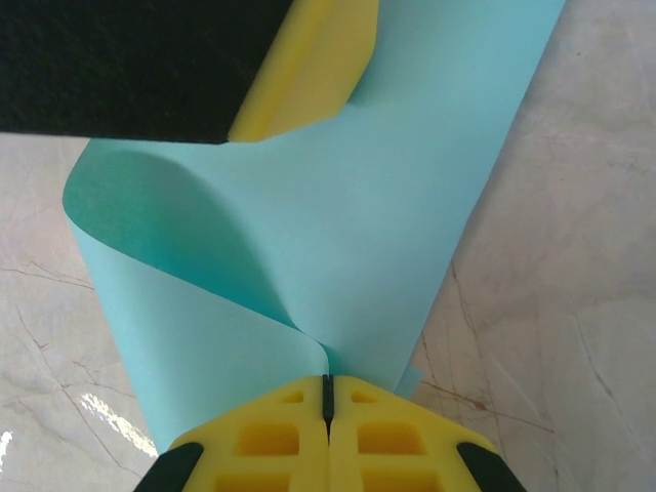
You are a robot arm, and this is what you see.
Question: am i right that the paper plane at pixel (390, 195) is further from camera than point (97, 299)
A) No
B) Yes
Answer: A) No

